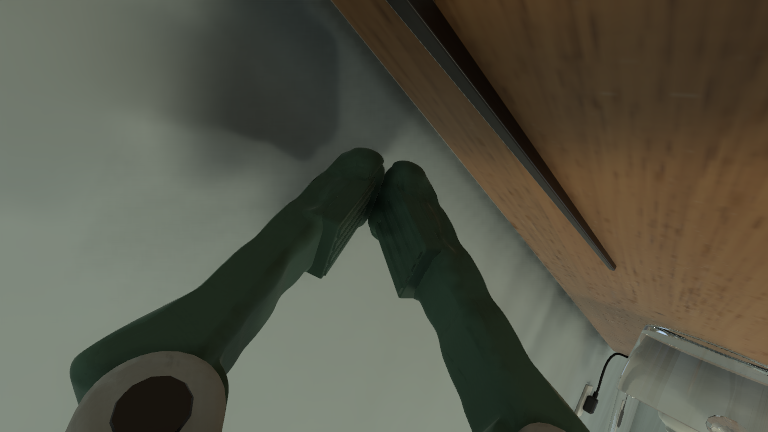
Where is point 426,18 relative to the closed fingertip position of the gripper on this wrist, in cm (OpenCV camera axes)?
(1.3, -3.9, -4.2)

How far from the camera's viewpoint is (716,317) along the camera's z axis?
24.0cm

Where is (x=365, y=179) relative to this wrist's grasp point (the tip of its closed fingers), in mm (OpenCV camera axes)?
(-3, -1, -21)

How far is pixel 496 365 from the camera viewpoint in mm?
79

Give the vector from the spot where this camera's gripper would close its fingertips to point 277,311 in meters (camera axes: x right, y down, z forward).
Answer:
(-0.042, 0.050, 0.019)

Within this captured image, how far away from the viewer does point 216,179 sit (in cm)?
12.1

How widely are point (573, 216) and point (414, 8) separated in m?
0.13

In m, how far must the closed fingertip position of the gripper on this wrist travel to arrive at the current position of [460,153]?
0.07

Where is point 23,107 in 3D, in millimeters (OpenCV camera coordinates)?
(-82, -25, 85)

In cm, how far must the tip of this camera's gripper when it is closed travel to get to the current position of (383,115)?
4.6

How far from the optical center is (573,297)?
44.8 centimetres

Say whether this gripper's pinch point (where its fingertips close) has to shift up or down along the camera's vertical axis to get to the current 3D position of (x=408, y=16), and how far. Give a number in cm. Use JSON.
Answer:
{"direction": "up", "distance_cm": 3.9}

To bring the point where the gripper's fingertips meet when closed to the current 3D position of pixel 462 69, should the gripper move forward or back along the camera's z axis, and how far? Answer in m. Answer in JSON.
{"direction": "back", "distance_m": 0.030}

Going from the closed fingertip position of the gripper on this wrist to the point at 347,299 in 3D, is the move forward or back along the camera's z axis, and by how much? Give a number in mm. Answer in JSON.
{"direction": "forward", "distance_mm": 49}

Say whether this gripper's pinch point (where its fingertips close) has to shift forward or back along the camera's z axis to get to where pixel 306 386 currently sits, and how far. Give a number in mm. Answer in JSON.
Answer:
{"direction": "forward", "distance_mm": 45}

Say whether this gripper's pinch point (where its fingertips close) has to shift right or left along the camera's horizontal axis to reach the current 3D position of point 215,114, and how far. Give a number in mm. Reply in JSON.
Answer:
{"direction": "left", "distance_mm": 49}

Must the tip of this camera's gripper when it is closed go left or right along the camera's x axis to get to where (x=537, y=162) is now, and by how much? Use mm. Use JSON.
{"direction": "right", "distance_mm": 62}

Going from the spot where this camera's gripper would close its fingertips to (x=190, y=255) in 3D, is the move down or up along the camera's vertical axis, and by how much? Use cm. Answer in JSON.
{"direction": "down", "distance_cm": 2.3}
